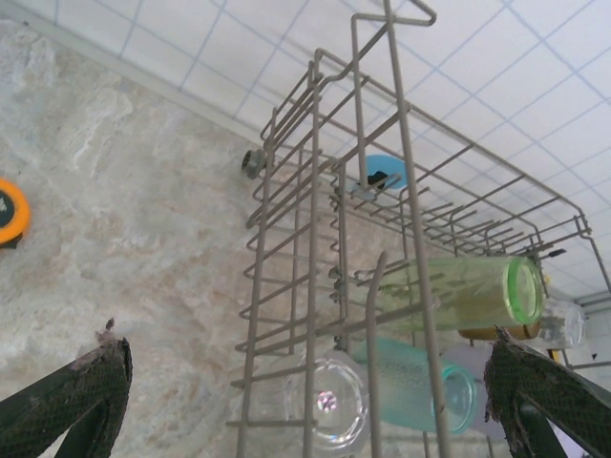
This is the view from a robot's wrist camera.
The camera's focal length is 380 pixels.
Query: Assuming the gripper stays put, which way should the tape measure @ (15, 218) be moved to align with it? Answer left or right. Format: JSON
Result: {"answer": "right"}
Query: Which lateral direction should the end effector move to line up with the rack wheel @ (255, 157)? Format: JSON
Result: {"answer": "left"}
Query: With the camera as the reference point, is the rack wheel closer or farther than the tape measure? Format: JSON
Result: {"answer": "farther"}
